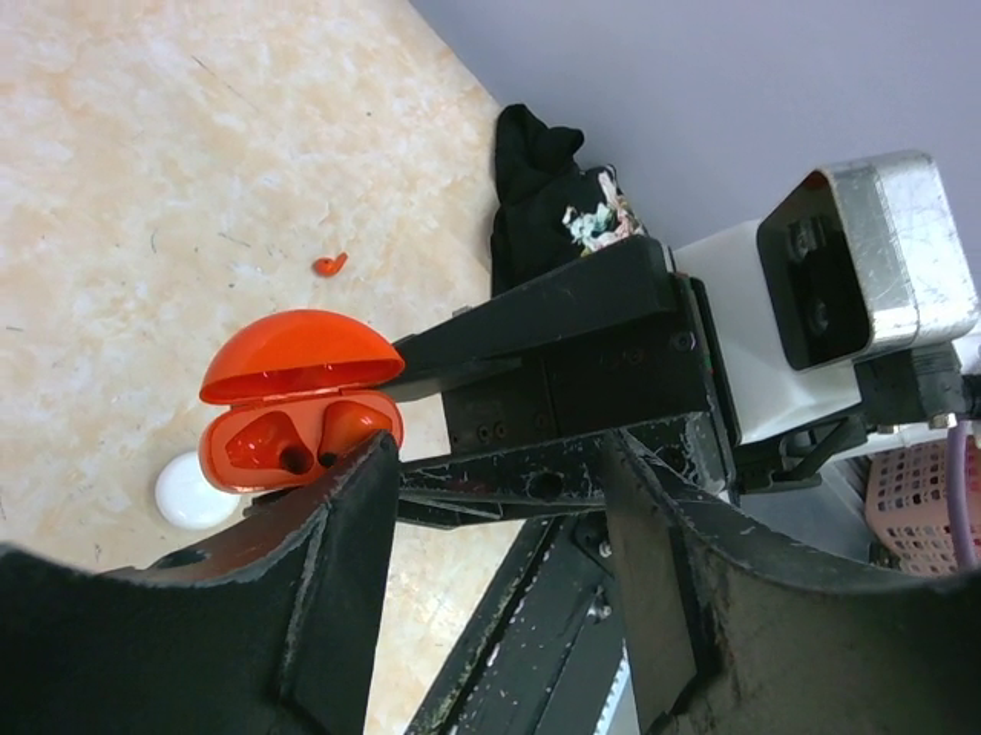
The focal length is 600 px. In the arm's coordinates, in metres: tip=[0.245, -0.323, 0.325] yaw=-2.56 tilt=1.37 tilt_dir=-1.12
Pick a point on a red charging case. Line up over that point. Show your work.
Red charging case: pixel (295, 375)
Spot straight below the gripper: (473, 460)
Gap right in the image ≈ -0.049 m
Gap up in the image ≈ 0.013 m
Image right, in the arm's axes = (cos(yaw), sin(yaw)) = (cos(-2.56), sin(-2.56)) = (-0.836, -0.549)
Image up, in the arm's axes = (-sin(yaw), cos(yaw)) = (0.549, -0.836)
Move = gap right · image right + gap up · image up = -0.049 · (-0.836, -0.549) + 0.013 · (0.549, -0.836) = (0.048, 0.016) m
Goal = tip + move = (0.245, -0.323) + (0.048, 0.016) = (0.293, -0.307) m
Length of the move = √(0.048² + 0.016²) = 0.051 m
Lined up before moving (within 0.02 m)? 0.051 ≥ 0.02, so no
